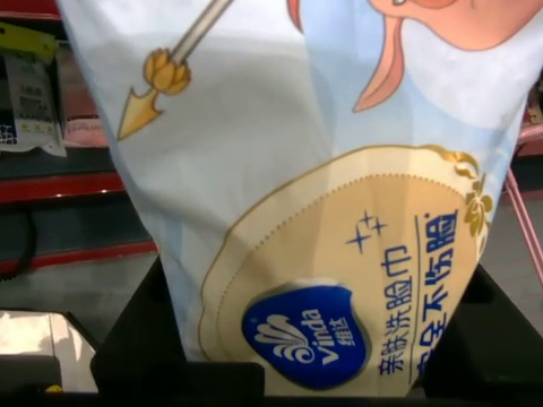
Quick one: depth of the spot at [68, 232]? 38 in
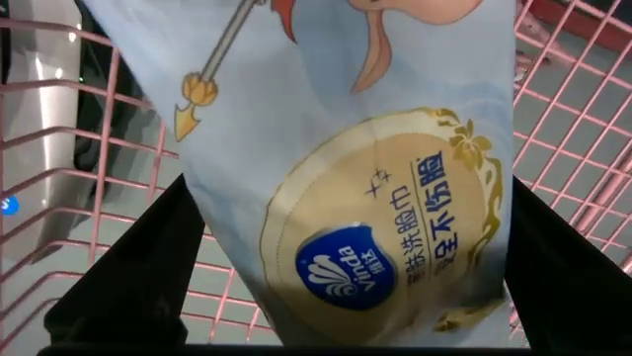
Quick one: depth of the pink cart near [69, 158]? 22 in
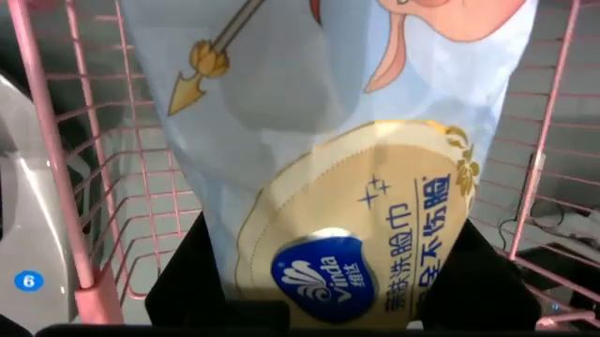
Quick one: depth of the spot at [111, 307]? 8 in
